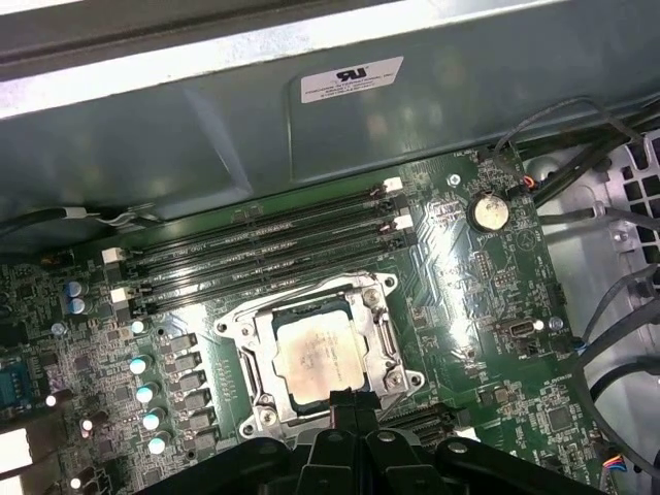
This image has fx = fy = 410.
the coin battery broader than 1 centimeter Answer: yes
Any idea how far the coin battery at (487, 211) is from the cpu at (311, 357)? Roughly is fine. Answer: 13 centimeters
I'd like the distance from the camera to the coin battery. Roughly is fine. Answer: 23 centimeters
